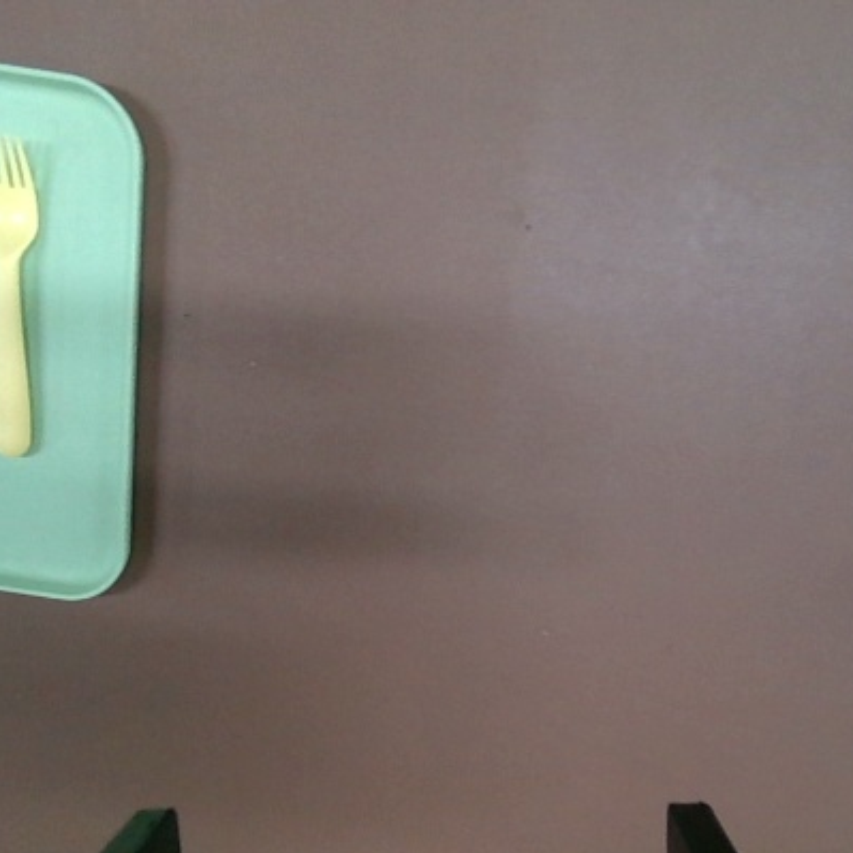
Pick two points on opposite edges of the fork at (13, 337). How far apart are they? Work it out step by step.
True size ≈ 15.8 cm
Edge pixels: (10, 137), (16, 455)
Size in pixels = √((16 - 10)² + (455 - 137)²) = 318 px
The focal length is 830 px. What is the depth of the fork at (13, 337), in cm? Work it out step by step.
Distance from the camera = focal length × true size / size in pixels = 830 × 15.8 / 318 = 41.2 cm
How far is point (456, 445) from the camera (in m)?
0.436
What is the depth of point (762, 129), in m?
0.390
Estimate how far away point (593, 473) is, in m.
0.437
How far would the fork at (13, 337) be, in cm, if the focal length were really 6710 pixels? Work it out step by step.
Distance from the camera = focal length × true size / size in pixels = 6710 × 15.8 / 318 = 333.4 cm
